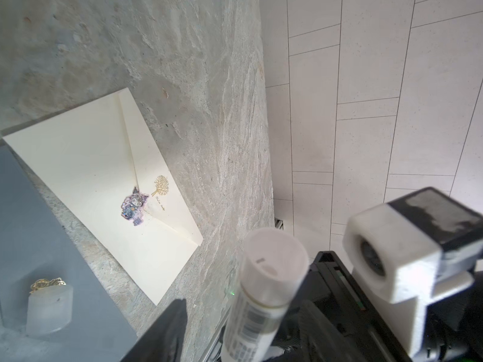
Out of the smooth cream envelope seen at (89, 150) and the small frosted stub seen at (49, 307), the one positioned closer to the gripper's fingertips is the small frosted stub.
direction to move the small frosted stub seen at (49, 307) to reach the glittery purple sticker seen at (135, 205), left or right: right
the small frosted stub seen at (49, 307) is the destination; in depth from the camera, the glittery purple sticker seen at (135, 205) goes closer
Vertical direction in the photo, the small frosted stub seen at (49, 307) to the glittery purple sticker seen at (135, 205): up.
